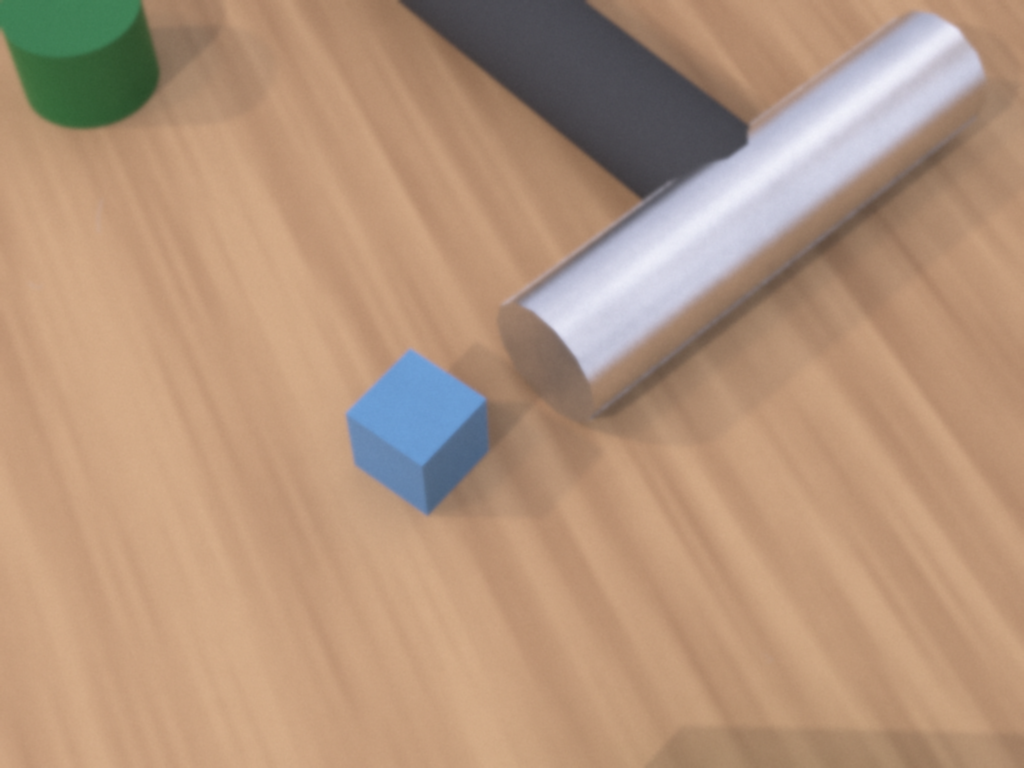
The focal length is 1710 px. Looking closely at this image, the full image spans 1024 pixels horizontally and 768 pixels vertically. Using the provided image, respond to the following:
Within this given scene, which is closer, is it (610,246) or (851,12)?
(610,246)

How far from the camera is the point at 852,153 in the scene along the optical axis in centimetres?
33.1

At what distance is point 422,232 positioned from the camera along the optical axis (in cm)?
35.1

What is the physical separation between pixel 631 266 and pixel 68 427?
0.365 ft

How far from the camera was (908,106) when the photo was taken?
0.336 meters

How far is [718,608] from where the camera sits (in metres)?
0.303

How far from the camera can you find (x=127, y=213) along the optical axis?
35.5 centimetres

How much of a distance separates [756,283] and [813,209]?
0.018 m

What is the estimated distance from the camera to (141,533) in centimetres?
31.3

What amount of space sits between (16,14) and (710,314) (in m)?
0.158

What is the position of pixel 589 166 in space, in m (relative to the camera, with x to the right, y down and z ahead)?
(0.016, -0.046, 0.360)

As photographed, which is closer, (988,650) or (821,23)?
(988,650)

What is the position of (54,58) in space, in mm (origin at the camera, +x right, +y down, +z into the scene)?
(-94, -67, 350)

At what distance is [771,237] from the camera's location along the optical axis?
323 mm

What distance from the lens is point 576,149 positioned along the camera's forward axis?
363 millimetres

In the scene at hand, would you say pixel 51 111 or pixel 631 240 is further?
pixel 51 111

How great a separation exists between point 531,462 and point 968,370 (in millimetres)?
87
